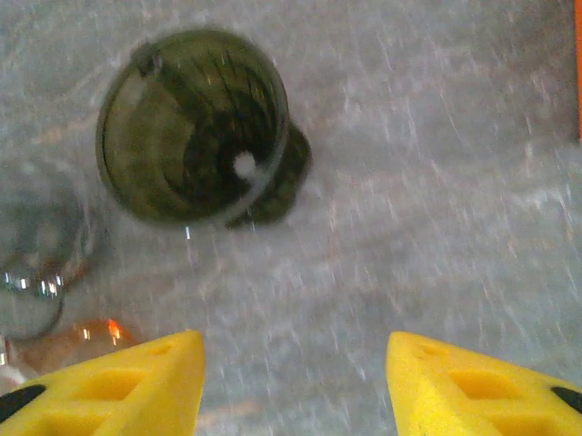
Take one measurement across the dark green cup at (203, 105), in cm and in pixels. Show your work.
Physical size ≈ 9.8 cm
Edges: (203, 29), (203, 223)
Size in pixels = 223 - 29 = 194 px
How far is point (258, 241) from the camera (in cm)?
24.7
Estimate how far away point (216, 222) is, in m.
0.167
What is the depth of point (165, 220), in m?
0.175
